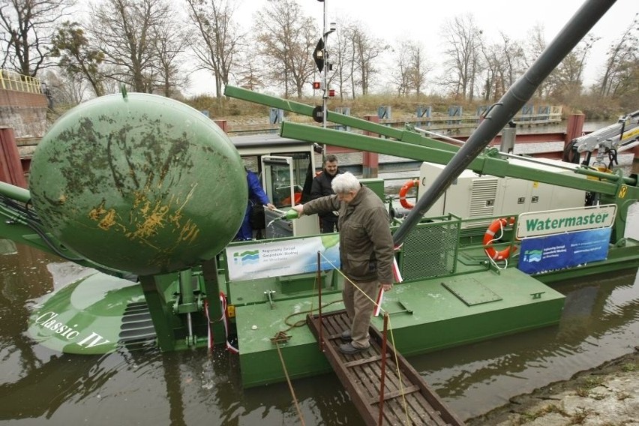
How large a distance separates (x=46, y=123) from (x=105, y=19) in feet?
26.5

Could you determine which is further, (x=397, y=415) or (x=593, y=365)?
(x=593, y=365)

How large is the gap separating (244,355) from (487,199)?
480 cm

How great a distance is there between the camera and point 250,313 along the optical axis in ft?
14.7

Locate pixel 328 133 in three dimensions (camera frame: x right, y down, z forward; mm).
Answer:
(93, -850, 4008)

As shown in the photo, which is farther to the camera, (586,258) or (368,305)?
(586,258)

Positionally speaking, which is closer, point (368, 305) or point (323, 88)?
point (368, 305)

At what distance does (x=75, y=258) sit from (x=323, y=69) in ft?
12.9

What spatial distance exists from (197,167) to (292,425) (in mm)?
2895

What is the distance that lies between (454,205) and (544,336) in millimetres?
2442

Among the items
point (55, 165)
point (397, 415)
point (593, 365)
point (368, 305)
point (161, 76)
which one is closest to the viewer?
point (55, 165)

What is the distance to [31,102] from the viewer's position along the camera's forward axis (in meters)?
22.2

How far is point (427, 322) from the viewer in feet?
14.3

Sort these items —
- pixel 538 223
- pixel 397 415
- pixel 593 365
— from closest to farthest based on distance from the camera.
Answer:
1. pixel 397 415
2. pixel 593 365
3. pixel 538 223

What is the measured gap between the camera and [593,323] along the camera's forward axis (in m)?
5.39

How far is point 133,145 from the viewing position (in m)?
2.03

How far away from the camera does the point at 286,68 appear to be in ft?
111

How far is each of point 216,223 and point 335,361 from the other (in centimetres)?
195

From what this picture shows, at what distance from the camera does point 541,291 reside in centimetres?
500

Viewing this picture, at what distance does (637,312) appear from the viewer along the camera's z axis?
224 inches

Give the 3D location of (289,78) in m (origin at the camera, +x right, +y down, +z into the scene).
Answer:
(-2.71, -12.30, 34.09)

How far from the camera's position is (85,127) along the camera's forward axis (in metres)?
2.03

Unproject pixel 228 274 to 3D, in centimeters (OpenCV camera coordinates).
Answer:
(-109, 73, 446)
